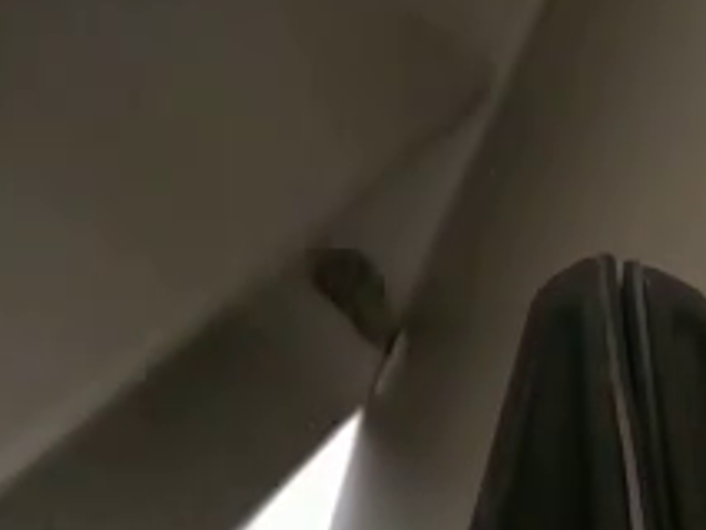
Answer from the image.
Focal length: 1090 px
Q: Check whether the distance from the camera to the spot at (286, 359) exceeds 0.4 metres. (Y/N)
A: Y
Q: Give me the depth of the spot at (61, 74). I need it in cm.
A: about 44.4 centimetres
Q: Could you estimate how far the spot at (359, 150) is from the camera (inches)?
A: about 18.4 inches
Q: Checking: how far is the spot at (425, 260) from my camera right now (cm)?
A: about 61.0 centimetres
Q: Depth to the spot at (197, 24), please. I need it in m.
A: about 0.486 metres
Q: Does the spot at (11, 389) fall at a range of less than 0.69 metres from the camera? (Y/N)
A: Y
